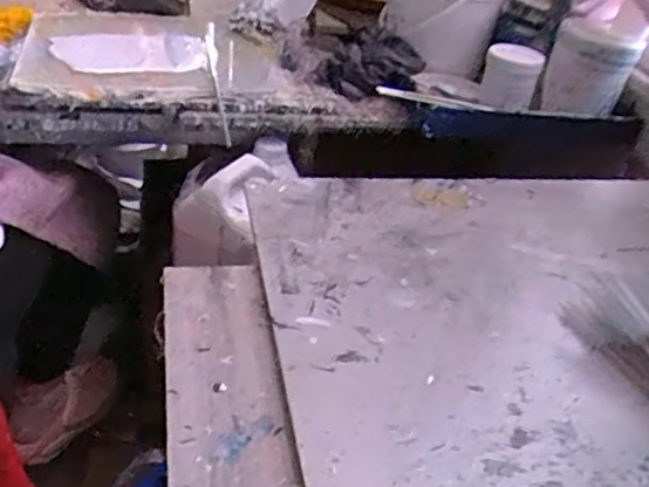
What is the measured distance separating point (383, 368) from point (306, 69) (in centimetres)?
65.7

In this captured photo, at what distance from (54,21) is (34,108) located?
0.348 m

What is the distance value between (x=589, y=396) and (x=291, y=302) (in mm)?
243

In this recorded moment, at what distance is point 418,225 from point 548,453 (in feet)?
0.940

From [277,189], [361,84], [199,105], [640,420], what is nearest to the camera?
[640,420]

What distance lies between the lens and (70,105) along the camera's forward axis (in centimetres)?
87.1

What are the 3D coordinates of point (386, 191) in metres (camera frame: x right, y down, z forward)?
(0.067, -0.057, 0.741)

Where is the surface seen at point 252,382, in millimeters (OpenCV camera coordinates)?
(-52, 101, 493)

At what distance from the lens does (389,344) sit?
53.8 cm

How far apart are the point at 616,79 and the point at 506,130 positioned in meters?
0.202

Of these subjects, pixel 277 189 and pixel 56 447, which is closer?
pixel 277 189

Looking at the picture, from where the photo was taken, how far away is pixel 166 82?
38.17 inches

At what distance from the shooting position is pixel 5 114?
869 millimetres

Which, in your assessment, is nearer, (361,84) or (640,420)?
(640,420)

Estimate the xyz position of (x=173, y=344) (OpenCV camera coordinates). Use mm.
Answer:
(-114, 77, 513)

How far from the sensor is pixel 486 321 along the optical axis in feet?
1.887

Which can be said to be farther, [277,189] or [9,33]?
[9,33]

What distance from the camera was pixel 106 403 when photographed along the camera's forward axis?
4.220 ft

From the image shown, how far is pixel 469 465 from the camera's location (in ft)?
1.458

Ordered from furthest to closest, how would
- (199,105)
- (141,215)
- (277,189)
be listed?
1. (141,215)
2. (199,105)
3. (277,189)

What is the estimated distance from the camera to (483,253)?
669 mm

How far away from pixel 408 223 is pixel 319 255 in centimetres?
11.9

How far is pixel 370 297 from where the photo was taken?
0.582 m
